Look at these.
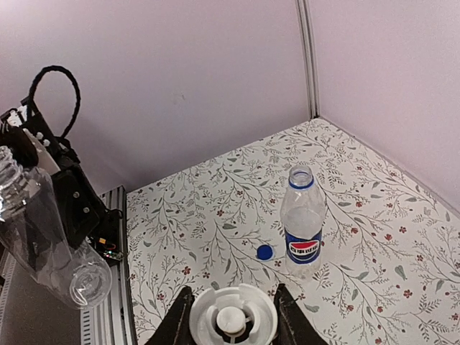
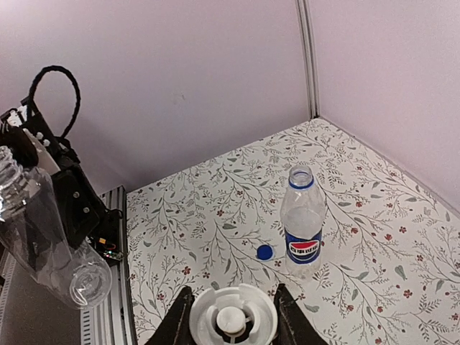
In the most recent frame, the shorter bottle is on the right.
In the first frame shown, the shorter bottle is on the right.
